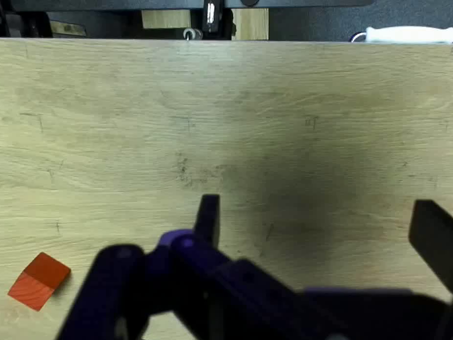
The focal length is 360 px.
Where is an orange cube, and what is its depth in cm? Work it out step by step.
Location: (39, 281)
Endpoints: (23, 270), (54, 292)
Size in pixels = √((54 - 23)² + (292 - 270)²) = 38 px
True size ≈ 4.1 cm
Depth = focal length · true size / size in pixels = 360 · 4.1 / 38 = 38.8 cm
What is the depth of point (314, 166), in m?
0.374
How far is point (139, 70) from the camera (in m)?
0.345
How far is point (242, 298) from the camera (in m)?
0.086
